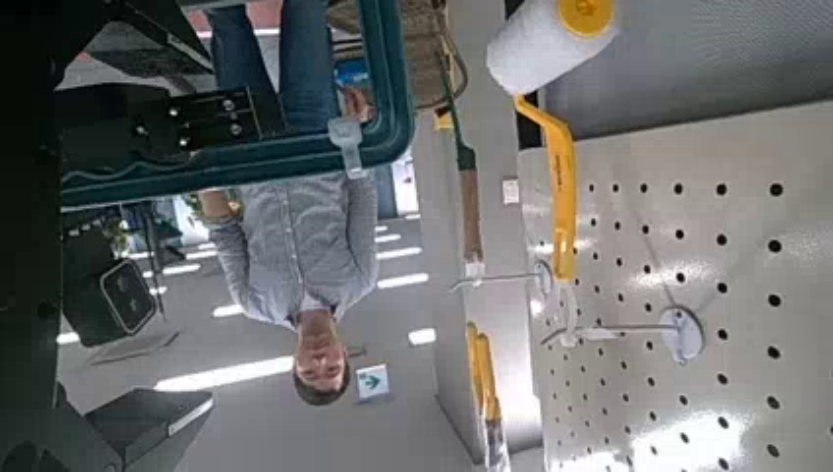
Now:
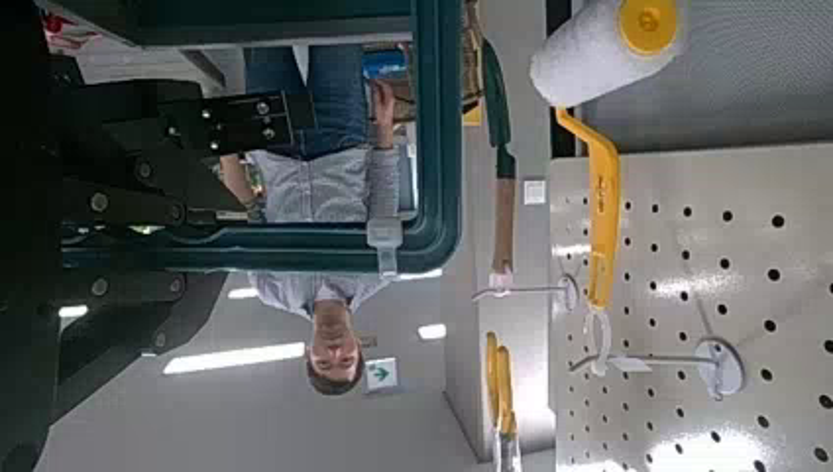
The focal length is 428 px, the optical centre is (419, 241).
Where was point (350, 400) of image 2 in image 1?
[342, 409]
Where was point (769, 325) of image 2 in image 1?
[721, 287]
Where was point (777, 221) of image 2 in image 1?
[720, 189]
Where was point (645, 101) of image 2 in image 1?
[601, 88]
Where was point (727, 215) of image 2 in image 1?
[678, 188]
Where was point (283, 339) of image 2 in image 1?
[272, 354]
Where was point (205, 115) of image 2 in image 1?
[172, 112]
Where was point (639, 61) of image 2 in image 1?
[581, 44]
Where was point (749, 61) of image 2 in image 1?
[689, 45]
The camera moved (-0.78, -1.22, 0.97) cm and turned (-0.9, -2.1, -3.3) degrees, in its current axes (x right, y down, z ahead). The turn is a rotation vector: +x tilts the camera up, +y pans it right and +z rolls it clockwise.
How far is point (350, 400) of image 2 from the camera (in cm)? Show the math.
Match in image 1: (342, 409)
Lens distortion: small
Corrected for the turn = (342, 409) rotated by (0.9, 2.1, 3.3) degrees = (349, 396)
Parallax in y = 396 - 400 = -4 px, too small to triangulate
Depth by eye ≈ 298.8 cm
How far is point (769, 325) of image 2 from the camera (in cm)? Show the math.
Match in image 1: (721, 287)
Lens distortion: small
Corrected for the turn = (721, 287) rotated by (0.9, 2.1, 3.3) degrees = (741, 300)
Parallax in x = 741 - 769 = -28 px
Pixels from centre = 741 - 419 = 322 px
Depth = (focal length · move right - pixels from centre · move ahead) / parallax = (428 · (-0.78) - 322 · 0.97) / (-28) = (-333.84 - 312.34) / (-28) = -646.18 / (-28) = 23.1 cm
